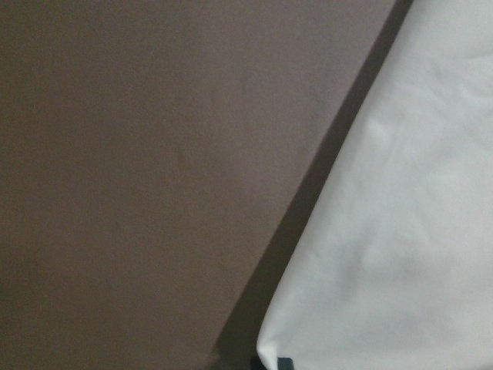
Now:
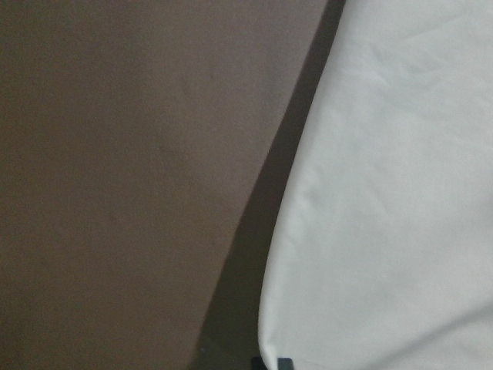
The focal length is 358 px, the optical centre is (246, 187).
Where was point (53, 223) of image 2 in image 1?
[52, 220]
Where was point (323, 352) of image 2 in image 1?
out of view
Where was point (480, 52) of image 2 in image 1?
out of view
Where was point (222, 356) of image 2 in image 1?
out of view
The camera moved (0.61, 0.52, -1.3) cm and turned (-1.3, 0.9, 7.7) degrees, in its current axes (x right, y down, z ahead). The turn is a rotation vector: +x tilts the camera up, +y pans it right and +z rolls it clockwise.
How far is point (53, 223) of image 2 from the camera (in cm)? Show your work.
Match in image 1: (52, 220)
Lens distortion: small
With the camera's turn undone = (52, 220) rotated by (1.3, -0.9, -7.7) degrees = (51, 238)
Disparity in y = 238 - 223 = 15 px
Pixels from centre = 238 - 187 = 51 px
Depth = (focal length × move down - pixels from centre × move ahead) / disparity = (358 × 0.52 - 51 × (-1.3)) / 15 = (186.16 - (-66.3)) / 15 = 252.46 / 15 = 16.8 cm
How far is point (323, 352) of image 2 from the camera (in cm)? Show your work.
Match in image 1: out of view, so can't triangulate
Depth ≈ 17.0 cm
